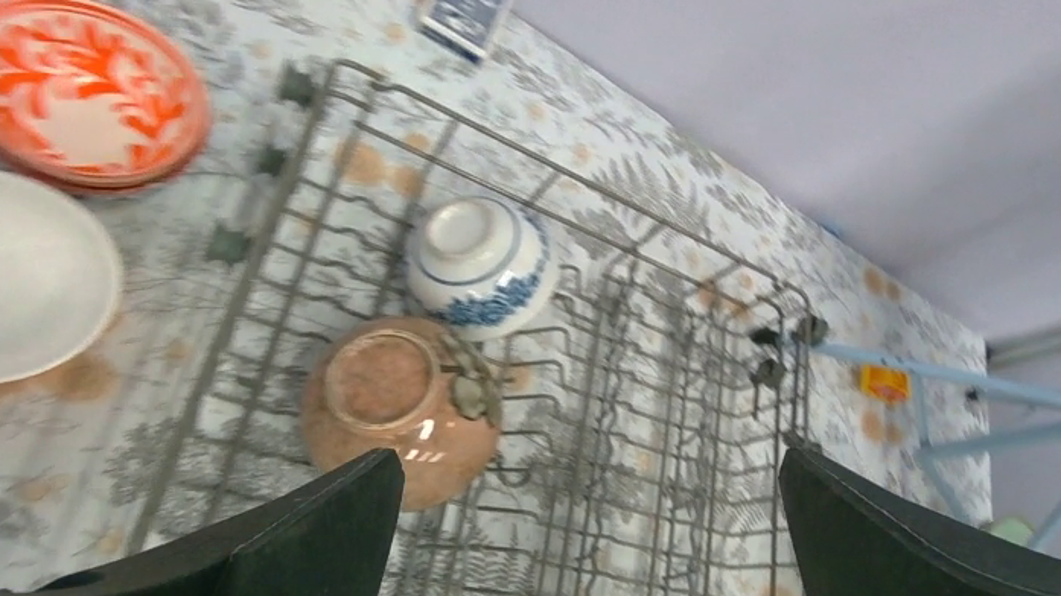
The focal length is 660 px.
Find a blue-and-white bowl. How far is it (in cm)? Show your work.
Location: (481, 257)
Edge pixels: (447, 202), (512, 331)
Span in pixels = √((512 - 447)² + (331 - 202)²) = 144 px
Actual span ≈ 10.0 cm
Distance from the camera = focal length × actual span / span in pixels = 660 × 10.0 / 144 = 45.8 cm
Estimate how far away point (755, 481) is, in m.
0.646
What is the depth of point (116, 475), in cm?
37.9
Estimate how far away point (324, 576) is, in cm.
10.6
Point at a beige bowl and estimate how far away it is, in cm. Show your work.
Location: (375, 403)
Edge pixels: (347, 337), (437, 504)
Span in pixels = √((437 - 347)² + (504 - 337)²) = 190 px
Actual span ≈ 11.6 cm
Distance from the camera = focal length × actual span / span in pixels = 660 × 11.6 / 190 = 40.3 cm
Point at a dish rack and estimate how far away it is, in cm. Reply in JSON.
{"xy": [594, 589], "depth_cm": 52.3}
